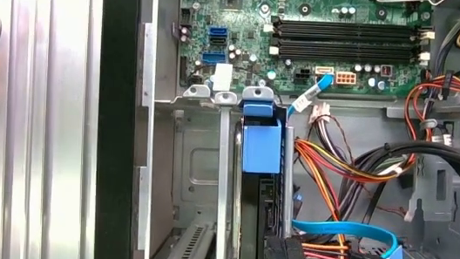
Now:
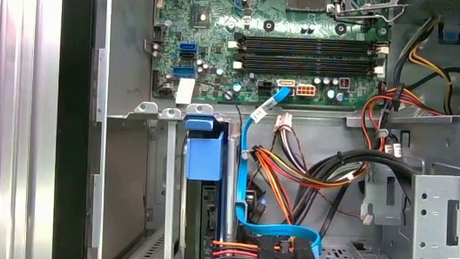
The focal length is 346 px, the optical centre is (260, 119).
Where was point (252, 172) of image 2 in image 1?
hidden
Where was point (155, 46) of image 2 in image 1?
[184, 30]
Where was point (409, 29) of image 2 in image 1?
[451, 14]
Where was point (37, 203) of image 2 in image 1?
[52, 201]
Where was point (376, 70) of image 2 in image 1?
[422, 56]
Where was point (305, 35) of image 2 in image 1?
[343, 19]
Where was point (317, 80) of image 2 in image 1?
[358, 67]
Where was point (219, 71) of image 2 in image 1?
[252, 58]
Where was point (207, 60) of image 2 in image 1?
[239, 46]
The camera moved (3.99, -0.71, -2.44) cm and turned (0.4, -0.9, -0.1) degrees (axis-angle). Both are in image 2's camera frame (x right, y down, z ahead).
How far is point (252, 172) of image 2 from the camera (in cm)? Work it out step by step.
Match in image 1: hidden, so can't triangulate
Depth ≈ 36.2 cm
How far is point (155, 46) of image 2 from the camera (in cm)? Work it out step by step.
Match in image 1: (184, 30)
Lens distortion: small
Corrected for the turn = (184, 30) rotated by (-0.4, 0.9, 0.1) degrees = (190, 33)
Parallax in x = 190 - 155 = 35 px
Pixels from centre = 190 - 260 = -70 px
Depth = (focal length × move right - pixels from centre × move ahead) / parallax = (346 × 3.99 - (-70) × (-2.44)) / 35 = (1380.54 - 170.8) / 35 = 1209.74 / 35 = 34.6 cm
